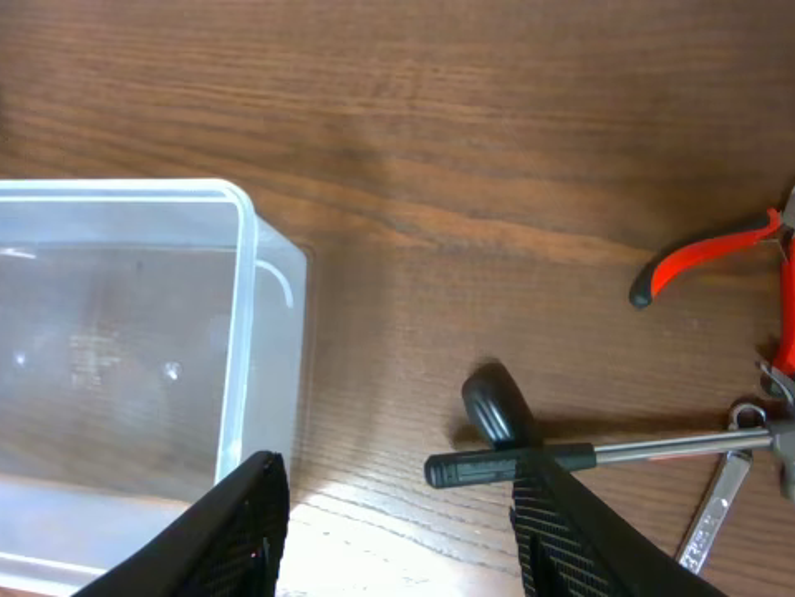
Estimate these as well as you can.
If the two vertical halves of the frame changed places, would the wrench @ (x=736, y=461) be found to the right of the centre line?
no
To turn away from the wrench @ (x=736, y=461), should the wrist camera pan right or left?
left
Which vertical edge of the picture, left or right, is furthest from the pliers @ (x=784, y=226)?
left
Say the hammer @ (x=790, y=436) is blown rightward. Does it drift toward the edge or the middle of the image?
the edge
